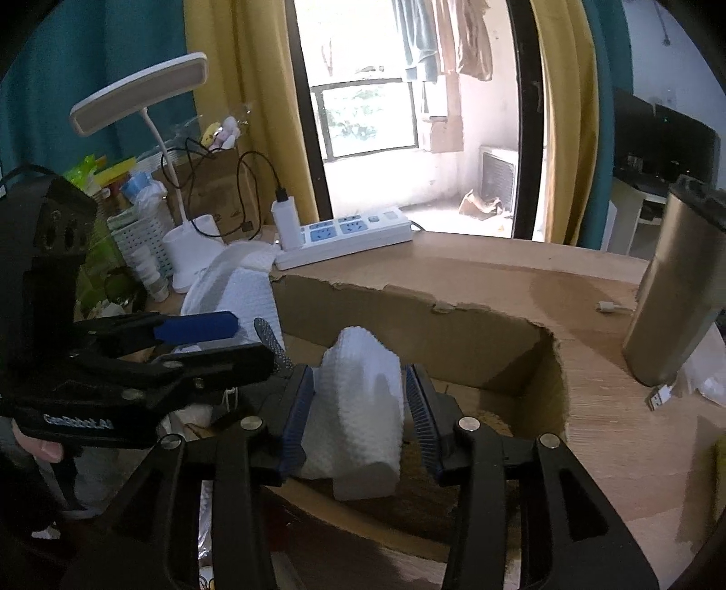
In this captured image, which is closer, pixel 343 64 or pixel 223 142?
pixel 223 142

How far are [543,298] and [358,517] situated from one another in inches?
10.20

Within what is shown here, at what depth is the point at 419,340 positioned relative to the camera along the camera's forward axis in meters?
0.183

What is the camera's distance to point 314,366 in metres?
0.223

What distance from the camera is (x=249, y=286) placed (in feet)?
0.713

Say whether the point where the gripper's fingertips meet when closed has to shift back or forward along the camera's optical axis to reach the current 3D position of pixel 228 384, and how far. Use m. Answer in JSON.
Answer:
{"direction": "back", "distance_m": 0.023}

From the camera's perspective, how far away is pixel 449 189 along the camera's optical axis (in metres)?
2.271

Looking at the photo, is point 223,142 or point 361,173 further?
point 361,173

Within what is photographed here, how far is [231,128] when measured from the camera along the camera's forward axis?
37.5cm

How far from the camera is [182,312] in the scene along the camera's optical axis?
182 millimetres

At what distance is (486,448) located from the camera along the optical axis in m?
0.064

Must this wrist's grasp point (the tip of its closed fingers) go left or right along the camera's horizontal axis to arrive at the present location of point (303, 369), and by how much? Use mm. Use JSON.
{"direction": "left", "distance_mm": 24}

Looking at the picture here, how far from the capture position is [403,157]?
206.5 centimetres

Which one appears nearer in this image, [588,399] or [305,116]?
[588,399]

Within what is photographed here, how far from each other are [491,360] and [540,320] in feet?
0.353

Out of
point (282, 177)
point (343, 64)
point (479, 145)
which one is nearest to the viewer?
point (282, 177)

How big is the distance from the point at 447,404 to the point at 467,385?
10.9 centimetres

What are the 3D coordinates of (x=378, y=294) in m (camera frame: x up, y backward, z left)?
(0.001, -0.179, -0.013)

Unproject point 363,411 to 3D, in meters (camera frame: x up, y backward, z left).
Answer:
(-0.060, -0.137, -0.002)

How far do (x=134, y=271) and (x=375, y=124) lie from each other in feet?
6.890

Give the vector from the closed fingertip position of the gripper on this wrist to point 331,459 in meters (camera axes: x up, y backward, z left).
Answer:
(-0.053, -0.005, 0.016)

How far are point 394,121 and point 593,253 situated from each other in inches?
82.88

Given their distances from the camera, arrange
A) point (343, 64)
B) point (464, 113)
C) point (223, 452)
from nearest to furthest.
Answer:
point (223, 452) → point (343, 64) → point (464, 113)

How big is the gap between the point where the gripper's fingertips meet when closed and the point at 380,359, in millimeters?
50

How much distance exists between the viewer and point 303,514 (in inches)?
3.20

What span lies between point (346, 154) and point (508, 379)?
224.1cm

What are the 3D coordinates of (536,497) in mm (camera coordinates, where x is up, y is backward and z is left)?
(-53, -48, -47)
